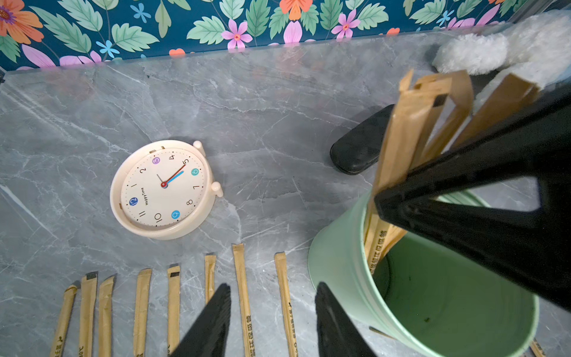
forward gap from the gripper tips along the gripper's pointing direction to the clock:
16.8 cm
the clock left-right offset from the jaws:
14.5 cm left
